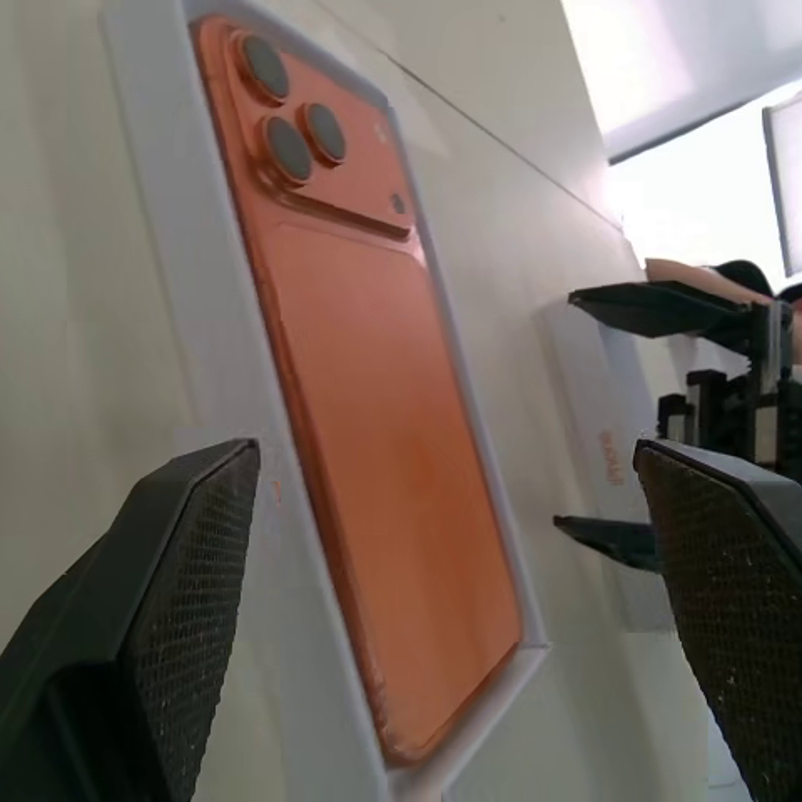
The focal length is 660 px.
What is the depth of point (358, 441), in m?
0.14
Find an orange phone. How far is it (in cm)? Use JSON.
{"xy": [323, 196], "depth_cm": 15.4}
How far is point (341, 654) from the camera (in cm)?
11.7
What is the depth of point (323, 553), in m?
0.12
